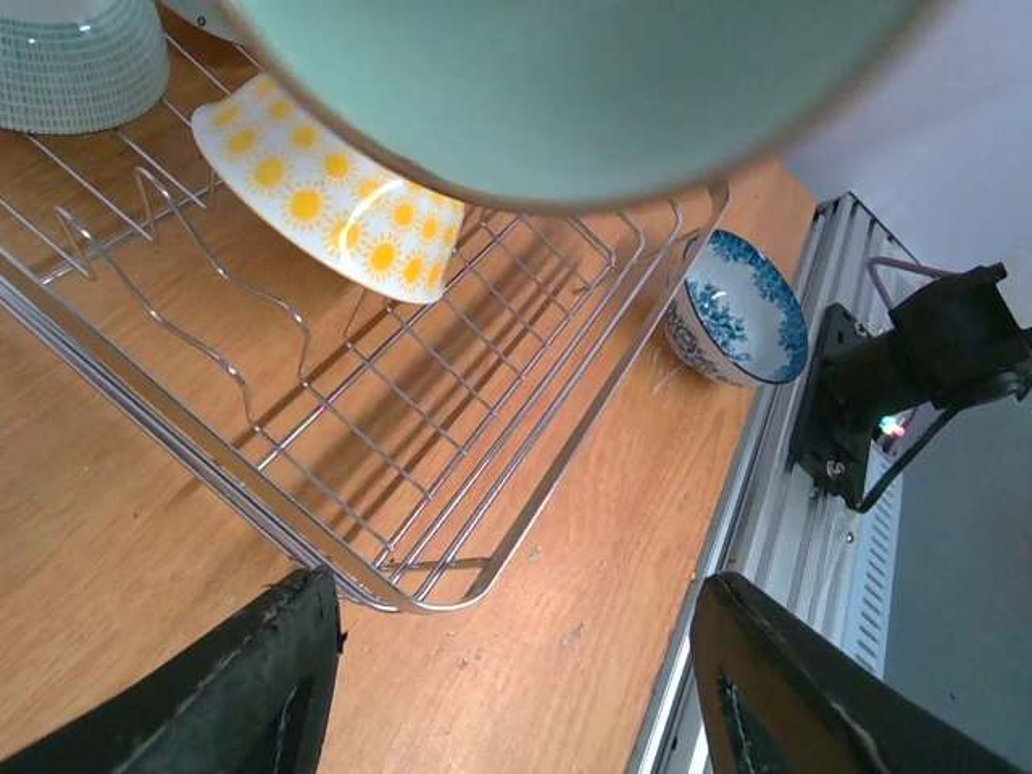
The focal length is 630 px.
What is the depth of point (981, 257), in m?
0.71
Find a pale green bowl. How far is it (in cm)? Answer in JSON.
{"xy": [542, 105], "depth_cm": 11.6}
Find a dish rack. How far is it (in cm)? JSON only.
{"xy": [374, 444], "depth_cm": 30.6}
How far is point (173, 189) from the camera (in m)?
0.31
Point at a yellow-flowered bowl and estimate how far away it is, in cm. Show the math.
Pixel: (384, 233)
Edges: (200, 107), (444, 267)
Span in pixels = sqrt((444 - 200)**2 + (267 - 107)**2) = 292 px
Real span ~ 10.8 cm
Distance from the camera = focal length * real span / span in pixels = 630 * 10.8 / 292 = 23.3 cm
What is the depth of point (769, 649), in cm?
7.1
